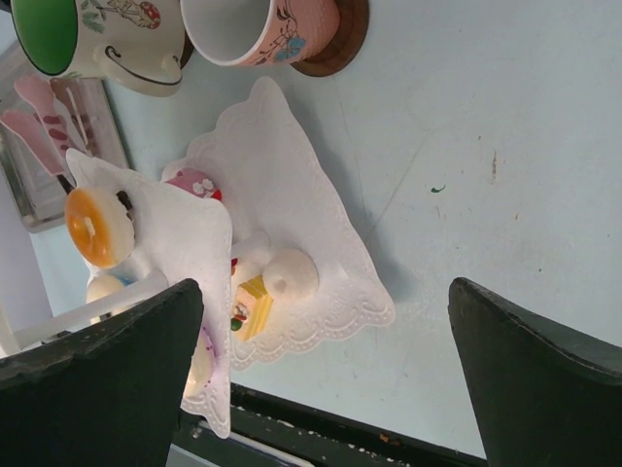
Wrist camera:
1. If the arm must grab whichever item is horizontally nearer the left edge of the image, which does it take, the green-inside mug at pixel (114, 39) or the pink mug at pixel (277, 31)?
the green-inside mug
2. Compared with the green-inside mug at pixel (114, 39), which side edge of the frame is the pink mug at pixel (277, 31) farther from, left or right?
left
